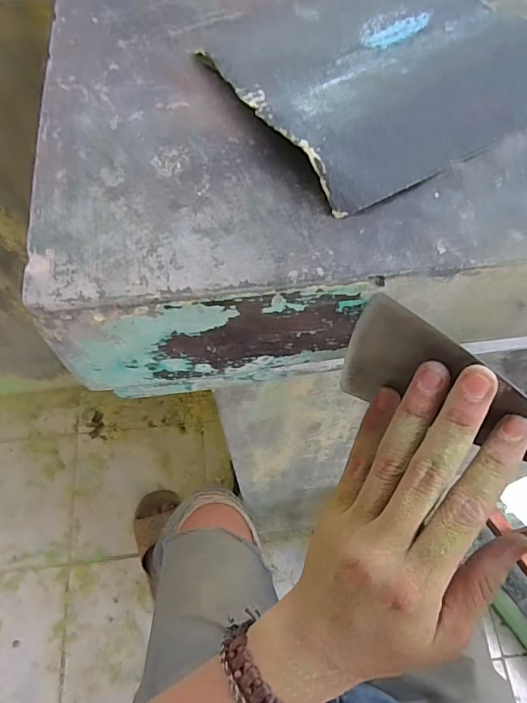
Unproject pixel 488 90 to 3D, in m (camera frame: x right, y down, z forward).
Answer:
(0.104, -0.118, 0.222)

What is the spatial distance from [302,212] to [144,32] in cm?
14.1

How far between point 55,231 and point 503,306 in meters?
0.20

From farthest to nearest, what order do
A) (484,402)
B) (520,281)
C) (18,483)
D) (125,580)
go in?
(18,483) → (125,580) → (520,281) → (484,402)

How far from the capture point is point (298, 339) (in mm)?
219

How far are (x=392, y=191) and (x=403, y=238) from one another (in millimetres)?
23

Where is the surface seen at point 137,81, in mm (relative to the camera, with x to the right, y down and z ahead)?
(-59, -127, 242)

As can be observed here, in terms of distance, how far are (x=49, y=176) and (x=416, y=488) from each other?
203mm

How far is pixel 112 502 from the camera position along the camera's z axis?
103.8 centimetres

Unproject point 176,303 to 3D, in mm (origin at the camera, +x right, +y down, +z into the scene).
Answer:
(-33, -18, 185)

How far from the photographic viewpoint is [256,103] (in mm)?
222

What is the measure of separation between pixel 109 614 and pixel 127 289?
967 mm

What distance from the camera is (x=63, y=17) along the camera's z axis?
0.27 metres

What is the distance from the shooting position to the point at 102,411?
1.15 meters

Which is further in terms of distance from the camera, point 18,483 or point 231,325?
point 18,483

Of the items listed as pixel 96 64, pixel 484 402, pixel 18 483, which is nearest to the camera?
pixel 484 402

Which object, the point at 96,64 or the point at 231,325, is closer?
the point at 231,325

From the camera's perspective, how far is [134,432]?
3.659ft

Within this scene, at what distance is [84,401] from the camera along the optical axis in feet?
3.90

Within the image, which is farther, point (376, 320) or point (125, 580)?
point (125, 580)

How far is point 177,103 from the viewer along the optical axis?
235 millimetres

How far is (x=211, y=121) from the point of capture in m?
0.23

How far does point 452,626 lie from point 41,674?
1033 mm
